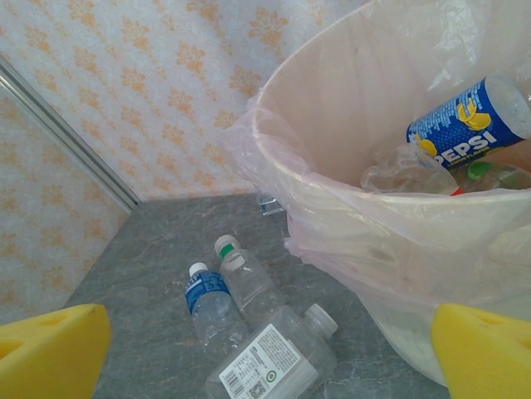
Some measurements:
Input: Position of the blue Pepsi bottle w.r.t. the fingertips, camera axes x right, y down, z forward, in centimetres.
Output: (15.6, -9.3, 16.3)
